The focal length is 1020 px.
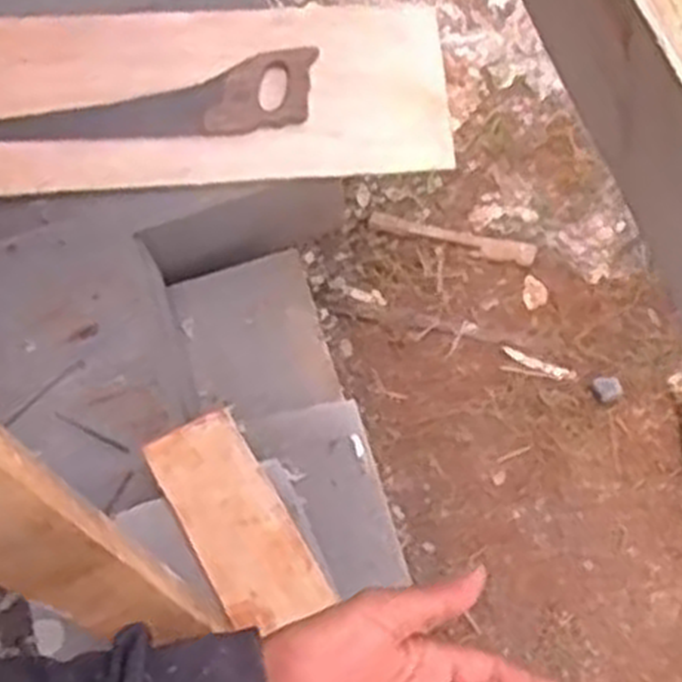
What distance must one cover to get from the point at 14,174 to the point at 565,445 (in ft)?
2.721

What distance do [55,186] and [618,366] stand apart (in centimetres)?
81.9

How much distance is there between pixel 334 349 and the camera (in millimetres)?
1542

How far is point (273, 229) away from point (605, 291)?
50.3cm

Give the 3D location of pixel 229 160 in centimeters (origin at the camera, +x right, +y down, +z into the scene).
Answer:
(-14.3, -23.4, 142.5)

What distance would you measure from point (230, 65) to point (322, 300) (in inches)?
13.61

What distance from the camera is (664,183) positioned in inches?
30.06

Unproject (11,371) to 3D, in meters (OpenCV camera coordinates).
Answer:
(-0.388, 0.042, 1.275)

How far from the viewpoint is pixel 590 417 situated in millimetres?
1440

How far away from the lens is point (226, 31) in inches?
58.57

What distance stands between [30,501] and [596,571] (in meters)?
0.993

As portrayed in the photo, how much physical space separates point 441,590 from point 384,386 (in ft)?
3.417

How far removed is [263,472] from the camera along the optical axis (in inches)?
41.87

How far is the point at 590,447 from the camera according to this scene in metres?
1.418

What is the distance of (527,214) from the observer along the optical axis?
158.8 centimetres

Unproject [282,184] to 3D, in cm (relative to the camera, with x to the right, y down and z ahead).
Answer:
(-7.5, -20.9, 145.5)

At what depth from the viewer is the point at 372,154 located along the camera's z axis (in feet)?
4.754

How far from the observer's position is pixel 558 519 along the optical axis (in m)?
1.378
